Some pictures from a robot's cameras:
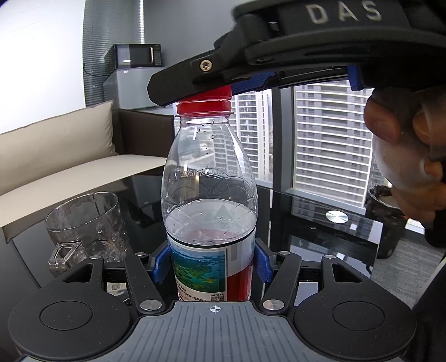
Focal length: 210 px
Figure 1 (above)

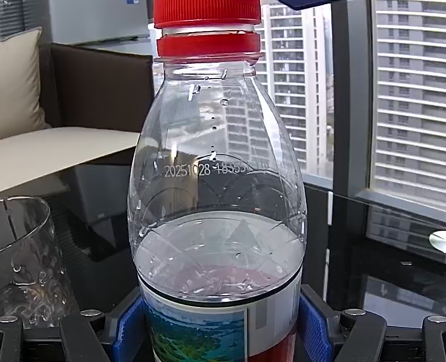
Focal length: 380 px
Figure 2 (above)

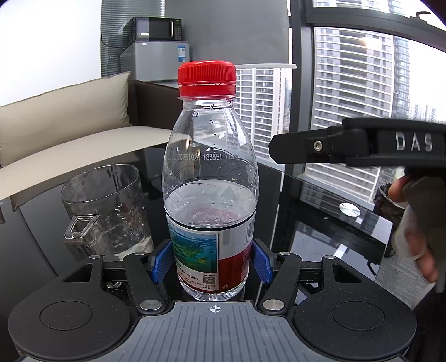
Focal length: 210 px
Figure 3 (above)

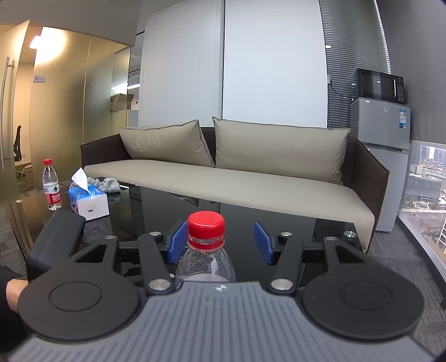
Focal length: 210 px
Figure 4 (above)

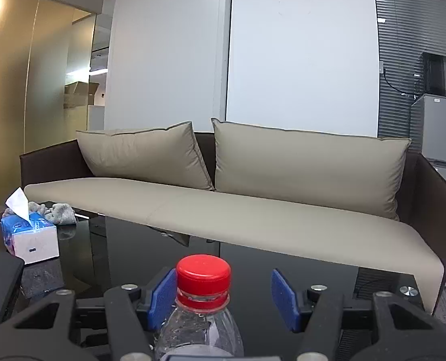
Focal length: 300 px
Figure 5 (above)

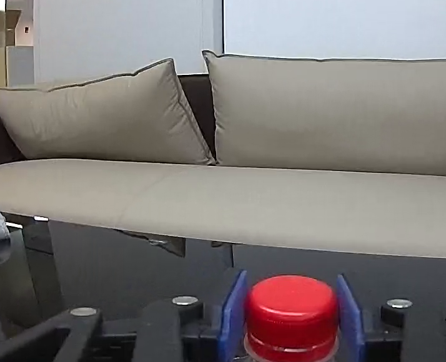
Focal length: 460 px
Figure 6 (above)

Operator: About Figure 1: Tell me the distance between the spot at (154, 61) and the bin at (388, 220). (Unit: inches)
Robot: About 81.6 in apart.
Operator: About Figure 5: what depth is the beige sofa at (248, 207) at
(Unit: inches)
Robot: About 51.3 in from the camera.
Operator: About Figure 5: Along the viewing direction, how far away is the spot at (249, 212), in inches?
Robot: The spot at (249, 212) sits about 48.5 in away.
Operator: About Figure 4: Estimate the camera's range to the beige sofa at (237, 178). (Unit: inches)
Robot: Maybe 51.0 in.
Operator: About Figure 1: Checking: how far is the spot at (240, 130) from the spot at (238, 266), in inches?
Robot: Around 59.4 in.
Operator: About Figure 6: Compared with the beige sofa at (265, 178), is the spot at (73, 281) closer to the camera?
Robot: yes
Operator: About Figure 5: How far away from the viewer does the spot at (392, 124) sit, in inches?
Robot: 74.5 in or so.
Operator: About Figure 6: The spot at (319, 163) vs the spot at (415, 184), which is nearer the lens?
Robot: The spot at (415, 184), I think.
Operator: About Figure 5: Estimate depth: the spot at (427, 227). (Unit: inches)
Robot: 38.5 in.
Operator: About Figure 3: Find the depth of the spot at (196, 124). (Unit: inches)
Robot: Somewhere near 3.7 in.
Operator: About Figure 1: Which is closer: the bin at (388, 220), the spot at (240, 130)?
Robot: The bin at (388, 220) is closer to the camera.
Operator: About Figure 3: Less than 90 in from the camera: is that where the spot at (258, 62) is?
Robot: yes
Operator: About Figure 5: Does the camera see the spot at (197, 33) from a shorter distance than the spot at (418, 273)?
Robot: no
